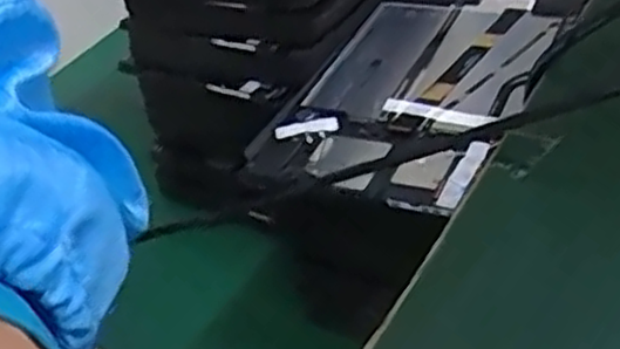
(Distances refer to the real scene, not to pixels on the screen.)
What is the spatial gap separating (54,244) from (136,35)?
1.213ft

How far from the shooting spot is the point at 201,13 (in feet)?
1.85

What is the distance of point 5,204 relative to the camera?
25.1 centimetres

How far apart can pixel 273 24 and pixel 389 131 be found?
128mm

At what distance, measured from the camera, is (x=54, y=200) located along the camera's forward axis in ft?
0.86

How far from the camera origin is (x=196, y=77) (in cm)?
58.0

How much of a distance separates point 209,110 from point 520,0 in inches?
9.03

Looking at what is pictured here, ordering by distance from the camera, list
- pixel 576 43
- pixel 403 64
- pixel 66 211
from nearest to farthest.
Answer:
pixel 66 211 < pixel 576 43 < pixel 403 64

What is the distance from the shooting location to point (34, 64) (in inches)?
13.73

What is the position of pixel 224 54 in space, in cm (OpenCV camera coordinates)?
(-5.7, -8.3, 57.2)

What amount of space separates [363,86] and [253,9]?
0.312 ft

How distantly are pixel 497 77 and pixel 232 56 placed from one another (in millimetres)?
187

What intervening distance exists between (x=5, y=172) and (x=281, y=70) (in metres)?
0.31

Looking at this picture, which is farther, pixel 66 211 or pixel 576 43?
pixel 576 43

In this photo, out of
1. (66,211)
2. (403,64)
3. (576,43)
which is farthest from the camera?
(403,64)

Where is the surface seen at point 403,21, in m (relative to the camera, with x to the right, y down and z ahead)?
(0.065, -0.105, 0.554)

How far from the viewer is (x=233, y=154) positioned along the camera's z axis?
601mm

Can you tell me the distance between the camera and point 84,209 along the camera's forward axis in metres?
0.27

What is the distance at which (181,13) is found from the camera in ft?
1.86

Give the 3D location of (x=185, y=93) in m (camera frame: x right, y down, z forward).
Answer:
(-0.085, -0.059, 0.596)

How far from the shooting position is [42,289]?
25.4 centimetres
